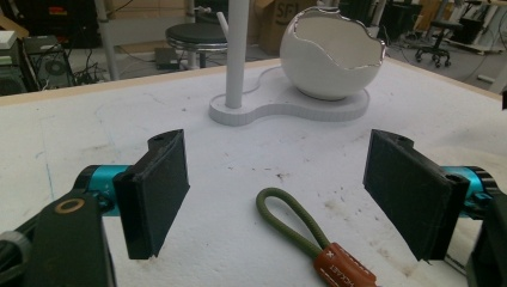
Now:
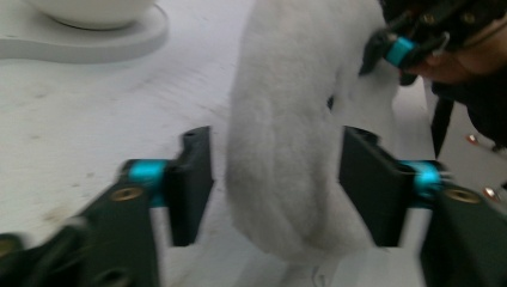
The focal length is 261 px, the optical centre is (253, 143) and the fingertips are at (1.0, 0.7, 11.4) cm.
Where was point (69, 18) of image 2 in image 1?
[311, 91]
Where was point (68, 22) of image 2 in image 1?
[310, 94]
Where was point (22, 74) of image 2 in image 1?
[290, 124]
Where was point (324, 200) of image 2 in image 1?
out of view
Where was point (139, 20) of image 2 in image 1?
[349, 95]
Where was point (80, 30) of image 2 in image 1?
[316, 100]
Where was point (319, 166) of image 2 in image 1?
out of view
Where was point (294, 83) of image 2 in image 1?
out of view
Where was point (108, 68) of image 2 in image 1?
[334, 125]
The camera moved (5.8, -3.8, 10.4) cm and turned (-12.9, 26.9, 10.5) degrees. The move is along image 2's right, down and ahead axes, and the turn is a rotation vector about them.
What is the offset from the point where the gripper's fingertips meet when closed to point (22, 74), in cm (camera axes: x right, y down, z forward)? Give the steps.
Same point in image 1: (290, 124)
Lens distortion: small
With the camera's turn undone = (290, 124) rotated by (12.9, -26.9, -10.5) degrees = (152, 64)
Parallax in x = 152 - 22 = 130 px
Pixels from centre = 152 - 253 = -101 px
Depth = (focal length * move right - pixels from centre * move ahead) / parallax = (261 * 5.8 - (-101) * 10.4) / 130 = (1513.8 - (-1050.4)) / 130 = 2564.2 / 130 = 19.7 cm
Right of the camera: about -17.7 cm
Down from the camera: about -5.3 cm
Offset = (right, down, depth) - fingertips = (-17.7, -5.3, 19.7) - (1.0, 0.7, 11.4) = (-18.7, -6.0, 8.3) cm
Between the fingers? no
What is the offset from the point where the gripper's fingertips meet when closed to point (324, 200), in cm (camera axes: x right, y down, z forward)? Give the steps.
Same point in image 1: out of view, so can't triangulate
Estimated depth: about 12.0 cm
Right of the camera = (x - centre x) * depth / focal length = (324 - 253) * 12.0 / 261 = 3.3 cm
Down from the camera = (y - centre y) * depth / focal length = (200 - 143) * 12.0 / 261 = 2.6 cm
Offset = (right, down, depth) - fingertips = (3.3, 2.6, 12.0) - (1.0, 0.7, 11.4) = (2.3, 1.9, 0.6) cm
Between the fingers? no
